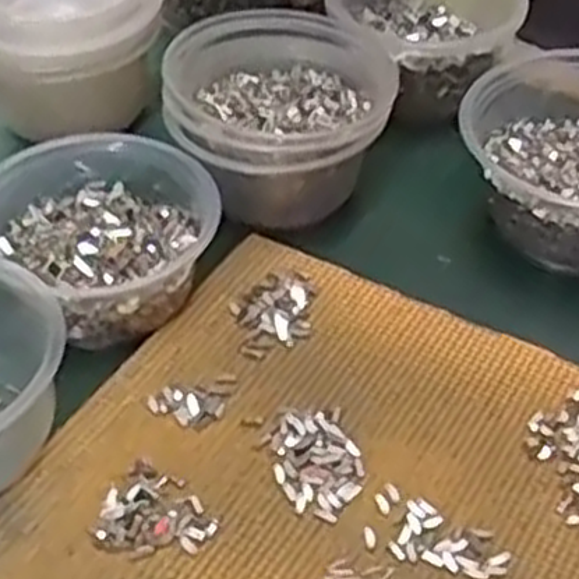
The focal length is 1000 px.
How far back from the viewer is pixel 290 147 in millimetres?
491

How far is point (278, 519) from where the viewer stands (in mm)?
401

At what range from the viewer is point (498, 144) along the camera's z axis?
1.779ft

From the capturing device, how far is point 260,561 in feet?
1.270

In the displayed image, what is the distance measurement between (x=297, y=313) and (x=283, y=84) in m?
0.140

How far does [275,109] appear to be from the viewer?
1.726ft

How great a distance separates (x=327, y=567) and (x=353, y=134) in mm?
219

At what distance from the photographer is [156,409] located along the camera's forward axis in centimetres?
44.4

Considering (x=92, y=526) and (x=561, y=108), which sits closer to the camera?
(x=92, y=526)

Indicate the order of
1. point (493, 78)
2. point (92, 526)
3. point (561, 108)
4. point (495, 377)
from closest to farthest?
1. point (92, 526)
2. point (495, 377)
3. point (493, 78)
4. point (561, 108)

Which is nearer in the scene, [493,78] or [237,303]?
[237,303]

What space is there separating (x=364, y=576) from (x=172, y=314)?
169 millimetres

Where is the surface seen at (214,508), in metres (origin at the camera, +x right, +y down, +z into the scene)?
(-0.031, 0.090, 0.405)

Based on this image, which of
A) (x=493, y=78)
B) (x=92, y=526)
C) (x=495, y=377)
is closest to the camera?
(x=92, y=526)

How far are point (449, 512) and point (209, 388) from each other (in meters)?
0.124

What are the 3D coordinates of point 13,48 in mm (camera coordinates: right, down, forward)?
(-145, -126, 552)

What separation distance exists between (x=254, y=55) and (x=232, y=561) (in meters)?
0.291

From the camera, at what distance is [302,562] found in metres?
0.385

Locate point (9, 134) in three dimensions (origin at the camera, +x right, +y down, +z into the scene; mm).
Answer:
(-162, -88, 601)

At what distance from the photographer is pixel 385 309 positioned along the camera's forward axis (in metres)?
0.490

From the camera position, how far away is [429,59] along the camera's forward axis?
0.573 meters

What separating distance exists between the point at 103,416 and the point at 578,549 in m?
0.212

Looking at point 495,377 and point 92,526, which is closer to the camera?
point 92,526
